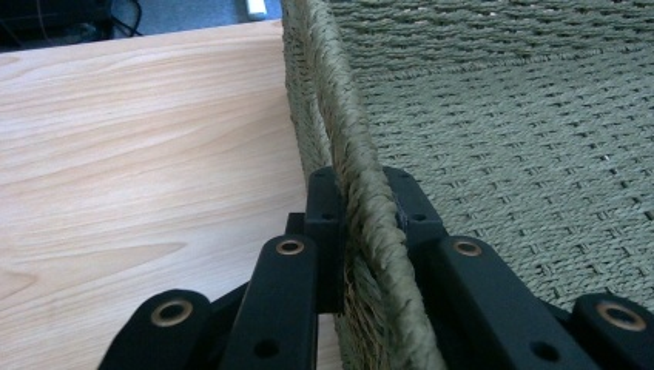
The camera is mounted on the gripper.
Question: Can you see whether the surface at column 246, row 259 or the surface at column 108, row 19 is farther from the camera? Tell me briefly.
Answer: I'd go with the surface at column 108, row 19.

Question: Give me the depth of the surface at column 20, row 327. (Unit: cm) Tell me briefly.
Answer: The surface at column 20, row 327 sits about 15.4 centimetres away.

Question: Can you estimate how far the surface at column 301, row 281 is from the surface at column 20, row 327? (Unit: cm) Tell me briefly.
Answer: Around 17.1 centimetres.

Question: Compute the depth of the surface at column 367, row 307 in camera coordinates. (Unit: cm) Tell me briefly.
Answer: The depth is 7.6 centimetres.

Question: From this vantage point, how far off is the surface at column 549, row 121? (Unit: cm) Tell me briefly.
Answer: 22.8 centimetres or so.

